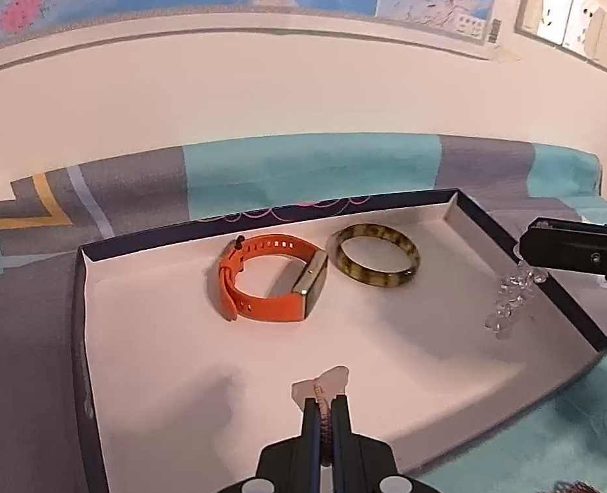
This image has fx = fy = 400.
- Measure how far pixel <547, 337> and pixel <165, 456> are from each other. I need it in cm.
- The straight-line distance between pixel <547, 337> and pixel <165, 456> is 25.6cm.
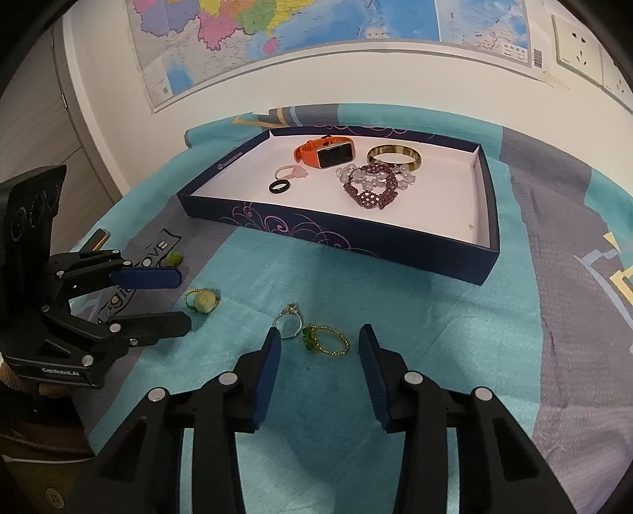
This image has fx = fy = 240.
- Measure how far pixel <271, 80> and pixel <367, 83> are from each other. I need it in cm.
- The straight-line distance between pixel <271, 80> and pixel <367, 83> is 18.0cm.
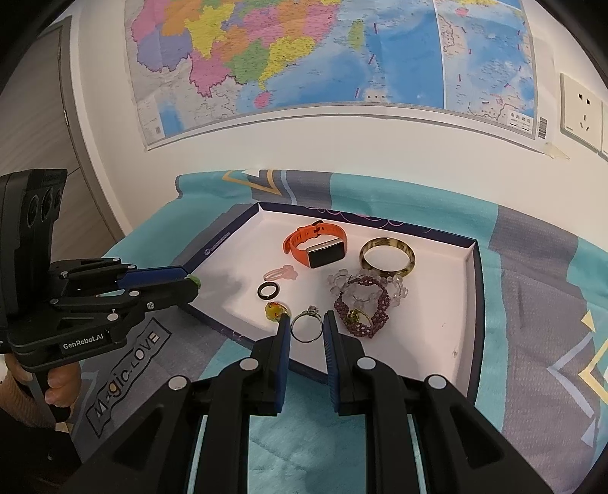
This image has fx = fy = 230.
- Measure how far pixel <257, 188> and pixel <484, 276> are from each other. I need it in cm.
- The straight-line distance between pixel <257, 188> and pixel <484, 276> is 39.3cm.
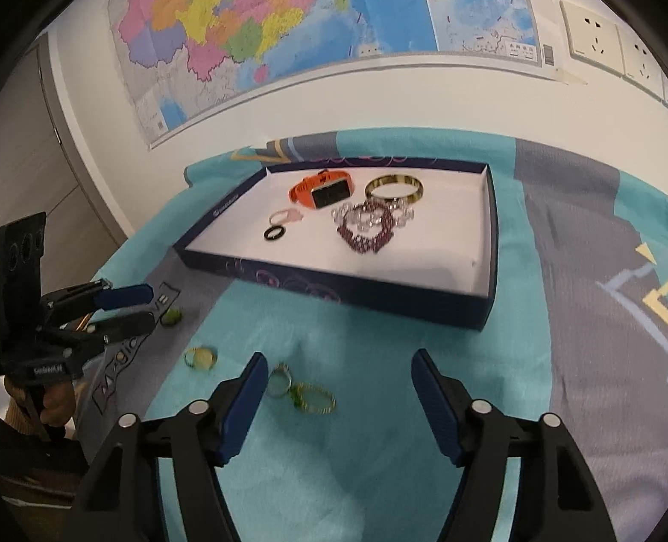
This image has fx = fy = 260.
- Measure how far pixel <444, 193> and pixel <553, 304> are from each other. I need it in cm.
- The straight-line distance between pixel <444, 193> and pixel <553, 304> is 15.9cm.
